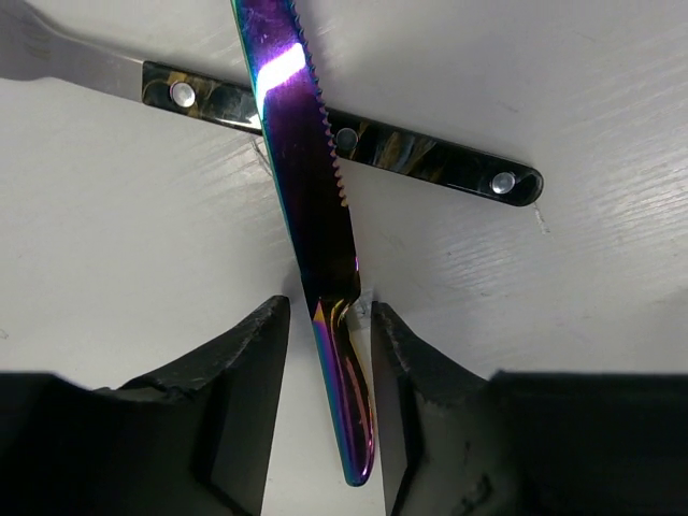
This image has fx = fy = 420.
Given 60 mm, is the dark riveted handle near (430,162) nearer the camera than that? Return JSON. -> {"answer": false}
Can you tell how far pixel (602,120) is from the camera in mm? No need to be exact. Return JSON. -> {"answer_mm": 117}
Let me know the depth of pixel (329,111). Use mm. No need to be exact. Return JSON. -> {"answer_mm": 116}
How far is the iridescent purple knife near (296,129) to pixel (329,111) in mm? No need to be exact. Return JSON. -> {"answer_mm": 11}
Estimate the camera's range to the iridescent purple knife near (296,129). Use mm. No need to be exact. Return JSON. -> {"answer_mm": 114}
